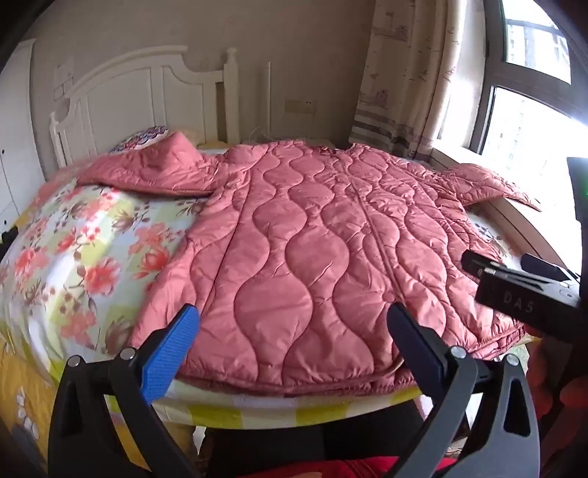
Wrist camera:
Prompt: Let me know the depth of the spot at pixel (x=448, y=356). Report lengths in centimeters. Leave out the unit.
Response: 6.1

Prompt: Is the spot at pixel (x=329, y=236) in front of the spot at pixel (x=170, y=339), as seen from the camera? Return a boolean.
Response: false

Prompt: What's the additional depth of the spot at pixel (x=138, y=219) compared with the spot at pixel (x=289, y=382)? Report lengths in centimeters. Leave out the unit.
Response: 18.5

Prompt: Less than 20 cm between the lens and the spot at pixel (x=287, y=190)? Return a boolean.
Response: false

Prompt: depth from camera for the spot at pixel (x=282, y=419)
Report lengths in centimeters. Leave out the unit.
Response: 18.3

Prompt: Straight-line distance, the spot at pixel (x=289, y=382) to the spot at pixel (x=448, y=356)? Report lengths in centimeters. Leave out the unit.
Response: 13.3

